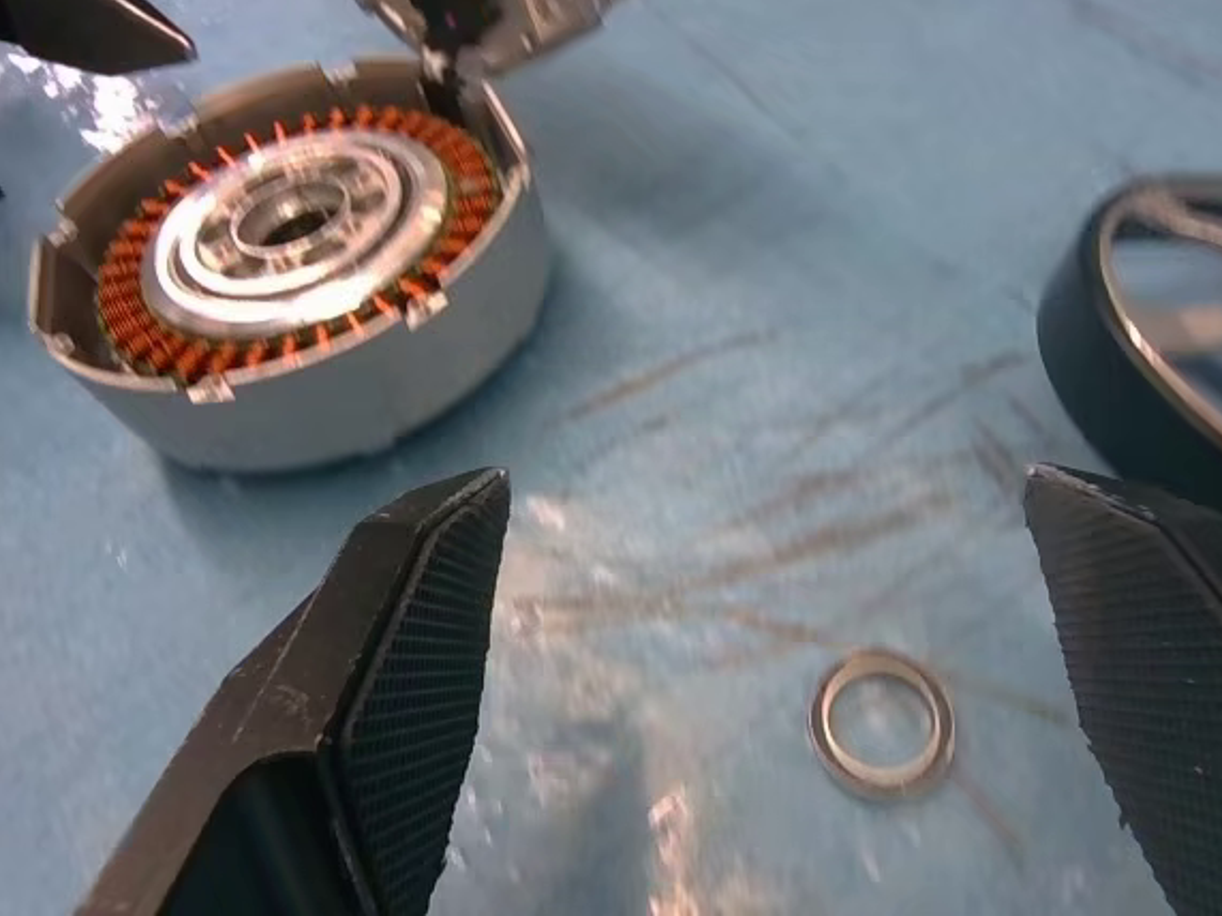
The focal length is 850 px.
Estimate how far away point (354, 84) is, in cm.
19.2
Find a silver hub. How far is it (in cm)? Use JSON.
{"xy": [302, 230], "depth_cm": 17.7}
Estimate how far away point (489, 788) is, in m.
0.131
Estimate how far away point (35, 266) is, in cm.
15.9
